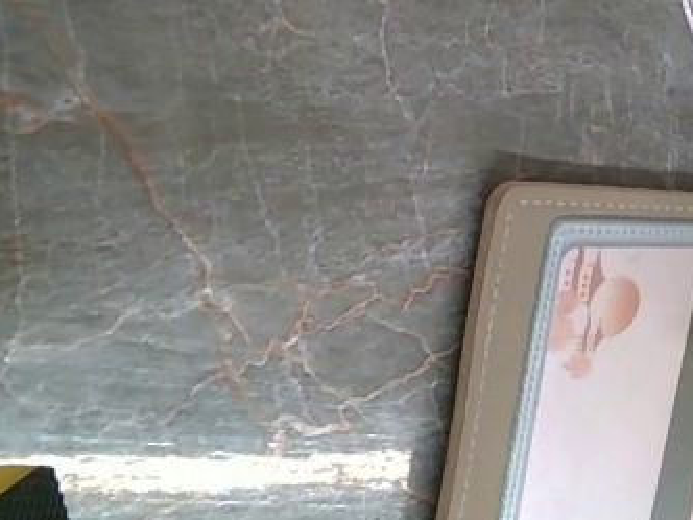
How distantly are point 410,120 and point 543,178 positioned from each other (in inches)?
1.23

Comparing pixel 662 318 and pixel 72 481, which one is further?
pixel 662 318

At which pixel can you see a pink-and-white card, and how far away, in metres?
[610, 431], 0.169 metres

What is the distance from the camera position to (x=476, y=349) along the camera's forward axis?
15.3 centimetres

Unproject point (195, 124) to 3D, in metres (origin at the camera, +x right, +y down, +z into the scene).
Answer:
(-0.023, -0.021, 0.128)

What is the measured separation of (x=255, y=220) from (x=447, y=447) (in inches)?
2.46

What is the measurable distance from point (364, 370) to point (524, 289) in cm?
3.3

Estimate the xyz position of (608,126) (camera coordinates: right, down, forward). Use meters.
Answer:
(0.051, -0.026, 0.154)

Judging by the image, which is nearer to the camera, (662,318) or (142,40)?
(142,40)

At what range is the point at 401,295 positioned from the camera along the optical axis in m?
0.150

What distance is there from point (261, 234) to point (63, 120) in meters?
0.034

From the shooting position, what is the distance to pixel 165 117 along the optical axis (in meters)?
0.126

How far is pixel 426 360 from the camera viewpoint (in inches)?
6.15

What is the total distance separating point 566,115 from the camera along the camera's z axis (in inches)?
5.91

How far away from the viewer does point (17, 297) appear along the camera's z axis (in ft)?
0.417

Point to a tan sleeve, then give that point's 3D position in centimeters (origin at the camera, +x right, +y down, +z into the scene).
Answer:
[466, 495], at (2.4, 4.6, 16.2)

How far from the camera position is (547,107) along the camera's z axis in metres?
0.148

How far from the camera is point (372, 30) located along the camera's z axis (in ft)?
0.434

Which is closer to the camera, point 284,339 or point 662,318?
point 284,339
